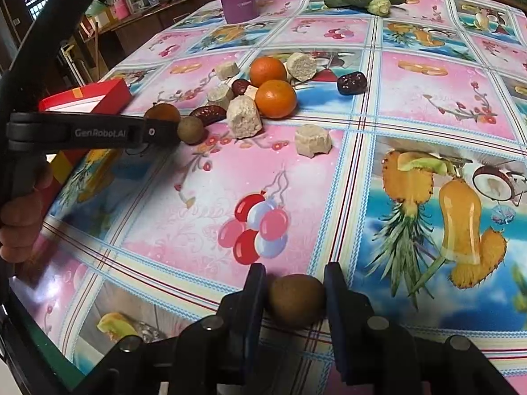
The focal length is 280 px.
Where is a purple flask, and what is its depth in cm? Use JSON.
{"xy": [245, 2], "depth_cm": 38.5}
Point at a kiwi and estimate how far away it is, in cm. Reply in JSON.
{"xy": [190, 129], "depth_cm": 19.4}
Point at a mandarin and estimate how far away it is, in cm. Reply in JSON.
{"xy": [274, 99], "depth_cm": 19.0}
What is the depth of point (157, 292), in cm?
13.2
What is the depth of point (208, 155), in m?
0.19
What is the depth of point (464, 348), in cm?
6.1
